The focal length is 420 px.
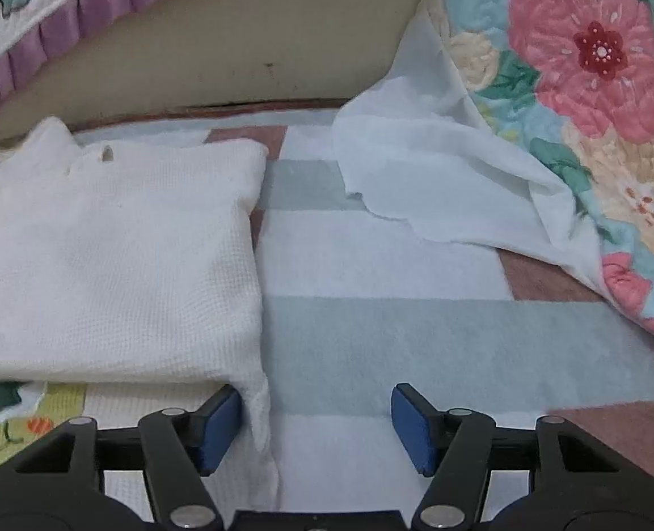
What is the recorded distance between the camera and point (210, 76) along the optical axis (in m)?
0.372

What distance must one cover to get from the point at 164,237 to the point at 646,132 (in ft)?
1.152

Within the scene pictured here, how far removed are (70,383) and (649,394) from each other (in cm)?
26.5

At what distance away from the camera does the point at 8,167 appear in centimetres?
30.9

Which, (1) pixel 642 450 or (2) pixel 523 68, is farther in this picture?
(2) pixel 523 68

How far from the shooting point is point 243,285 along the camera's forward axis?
0.191 m

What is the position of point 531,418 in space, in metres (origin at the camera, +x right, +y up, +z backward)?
(0.084, -0.061, -0.151)

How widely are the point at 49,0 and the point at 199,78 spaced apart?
7.57 inches

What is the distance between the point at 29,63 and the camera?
0.336 meters

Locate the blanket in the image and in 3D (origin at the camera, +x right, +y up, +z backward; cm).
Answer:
(379, 338), at (2.3, -3.2, -18.5)

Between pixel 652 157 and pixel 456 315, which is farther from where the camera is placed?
pixel 652 157

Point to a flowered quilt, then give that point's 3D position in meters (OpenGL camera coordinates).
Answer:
(634, 77), at (0.235, 0.150, -0.239)

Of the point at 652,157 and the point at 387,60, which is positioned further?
the point at 387,60

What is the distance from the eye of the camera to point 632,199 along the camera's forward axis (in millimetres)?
258

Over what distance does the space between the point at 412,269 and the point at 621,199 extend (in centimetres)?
17.6

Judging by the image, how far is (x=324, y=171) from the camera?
289 mm

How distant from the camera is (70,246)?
219mm

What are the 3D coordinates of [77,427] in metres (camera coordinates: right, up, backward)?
(-0.055, -0.034, -0.076)

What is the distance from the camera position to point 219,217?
0.743ft
